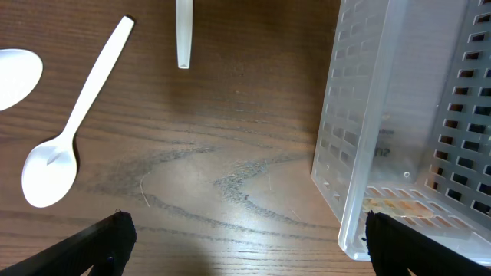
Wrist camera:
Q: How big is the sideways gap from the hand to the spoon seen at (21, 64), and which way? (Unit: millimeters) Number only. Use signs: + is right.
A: -161
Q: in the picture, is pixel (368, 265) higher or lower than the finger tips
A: lower
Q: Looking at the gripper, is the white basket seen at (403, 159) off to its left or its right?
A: right
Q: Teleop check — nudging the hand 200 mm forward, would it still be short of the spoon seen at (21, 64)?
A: no
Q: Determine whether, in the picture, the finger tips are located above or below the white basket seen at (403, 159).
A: below
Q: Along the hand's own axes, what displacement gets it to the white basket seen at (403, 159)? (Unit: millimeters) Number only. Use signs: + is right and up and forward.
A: 141, -43, 121
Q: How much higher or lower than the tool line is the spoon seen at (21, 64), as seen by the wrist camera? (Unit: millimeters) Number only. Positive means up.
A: 42
